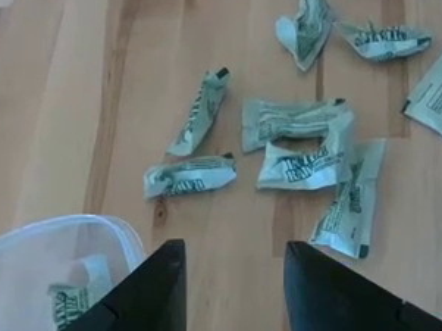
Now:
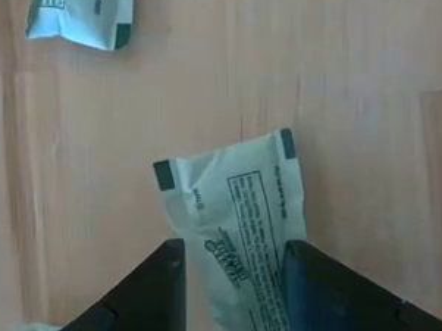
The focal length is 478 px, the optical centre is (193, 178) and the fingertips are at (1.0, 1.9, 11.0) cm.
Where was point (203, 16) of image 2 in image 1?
[408, 248]
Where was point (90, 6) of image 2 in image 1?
[349, 234]
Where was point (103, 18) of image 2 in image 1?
[355, 241]
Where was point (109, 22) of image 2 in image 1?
[357, 243]
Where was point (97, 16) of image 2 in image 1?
[352, 240]
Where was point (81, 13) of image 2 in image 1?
[344, 237]
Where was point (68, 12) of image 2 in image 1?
[337, 235]
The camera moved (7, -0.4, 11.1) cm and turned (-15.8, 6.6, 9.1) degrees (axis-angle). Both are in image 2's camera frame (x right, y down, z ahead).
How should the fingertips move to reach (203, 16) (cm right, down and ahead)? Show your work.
Same point in image 1: (408, 248)
Lens distortion: small
Corrected for the turn = (408, 248) rotated by (15.8, -6.6, -9.1) degrees = (344, 86)
Shift in x = 344 − 203 = 141 px
Pixels from centre = 344 − 193 = 151 px
Depth = (focal length × move right − pixels from centre × move ahead) ÷ shift = (478 × 7 − 151 × 11.1) ÷ 141 = (3346 − 1676.1) ÷ 141 = 1669.9 ÷ 141 = 11.8 cm
Right of the camera = (x − centre x) × depth ÷ focal length = (203 − 193) × 11.8 ÷ 478 = 0.2 cm
Down from the camera = (y − centre y) × depth ÷ focal length = (16 − 178) × 11.8 ÷ 478 = -4.0 cm
Offset = (right, down, depth) − fingertips = (0.2, -4.0, 11.8) − (1.0, 1.9, 11.0) = (-0.8, -5.9, 0.8) cm
Between the fingers? no
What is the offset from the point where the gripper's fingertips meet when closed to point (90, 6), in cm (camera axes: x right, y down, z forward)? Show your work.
Same point in image 1: (349, 234)
Lens distortion: small
Corrected for the turn = (349, 234) rotated by (15.8, -6.6, -9.1) degrees = (288, 81)
Shift in x = 288 − 90 = 198 px
Pixels from centre = 288 − 193 = 95 px
Depth = (focal length × move right − pixels from centre × move ahead) ÷ shift = (478 × 7 − 95 × 11.1) ÷ 198 = (3346 − 1054.5) ÷ 198 = 2291.5 ÷ 198 = 11.6 cm
Right of the camera = (x − centre x) × depth ÷ focal length = (90 − 193) × 11.6 ÷ 478 = -2.5 cm
Down from the camera = (y − centre y) × depth ÷ focal length = (6 − 178) × 11.6 ÷ 478 = -4.2 cm
Offset = (right, down, depth) − fingertips = (-2.5, -4.2, 11.6) − (1.0, 1.9, 11.0) = (-3.5, -6.1, 0.6) cm
Between the fingers? no
